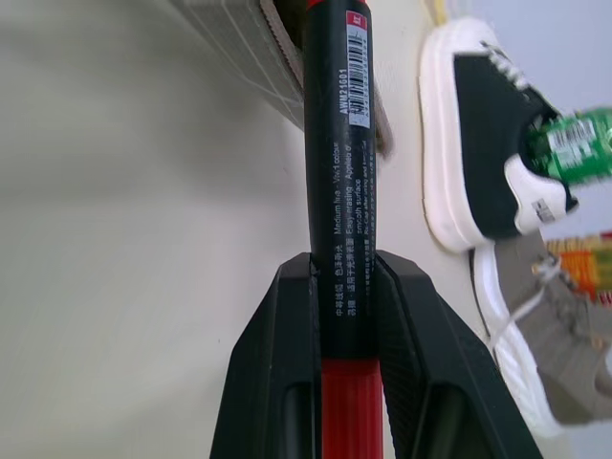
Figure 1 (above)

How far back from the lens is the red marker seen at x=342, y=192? 8.8 cm
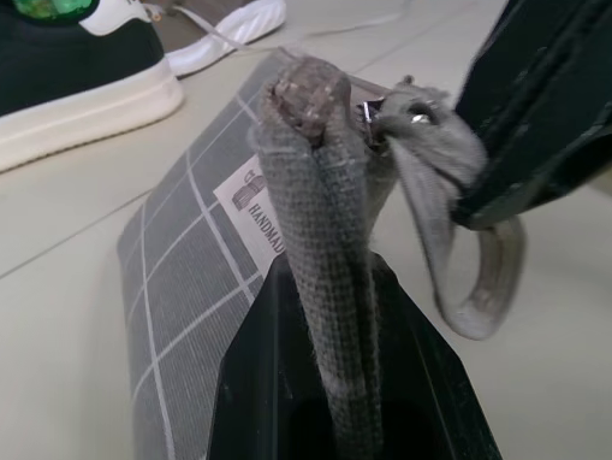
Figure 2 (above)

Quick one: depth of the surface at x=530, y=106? 6.5 cm
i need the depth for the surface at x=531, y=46 6.7 cm
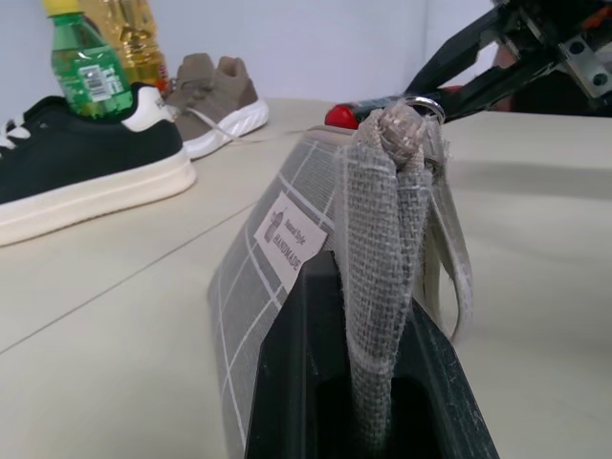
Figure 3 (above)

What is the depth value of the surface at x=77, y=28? 33.6 cm
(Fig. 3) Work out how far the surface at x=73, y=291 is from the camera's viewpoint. 26.3 cm
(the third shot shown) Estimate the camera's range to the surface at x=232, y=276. 18.9 cm
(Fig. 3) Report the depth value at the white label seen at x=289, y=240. 14.5 cm
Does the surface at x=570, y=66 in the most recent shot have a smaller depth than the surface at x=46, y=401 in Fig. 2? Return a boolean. false
